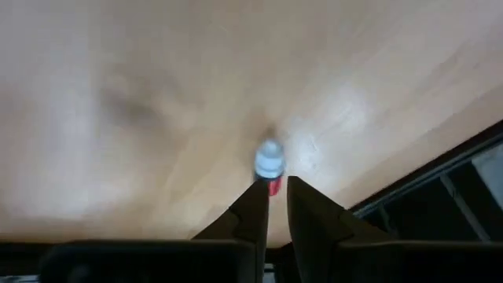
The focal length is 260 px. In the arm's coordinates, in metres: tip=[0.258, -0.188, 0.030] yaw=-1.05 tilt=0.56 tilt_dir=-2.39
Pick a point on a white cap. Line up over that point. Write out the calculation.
White cap: at (269, 160)
Where the gripper would land: (261, 119)
Offset right in the picture ≈ 0.003 m
Offset up in the picture ≈ -0.025 m
Picture right, in the arm's axes = (cos(yaw), sin(yaw)) = (cos(-1.05), sin(-1.05)) = (0.498, -0.867)
Picture up, in the arm's axes = (-sin(yaw), cos(yaw)) = (0.867, 0.498)
Move = offset right · picture right + offset up · picture up = 0.003 · (0.498, -0.867) + (-0.025) · (0.867, 0.498) = (-0.020, -0.015) m
New position = tip + move = (0.258, -0.188) + (-0.020, -0.015) = (0.238, -0.203) m
Distance to move = √((-0.020)² + (-0.015)²) = 0.025 m
Lined up before the move (within 0.02 m)? 0.025 ≥ 0.02, so no
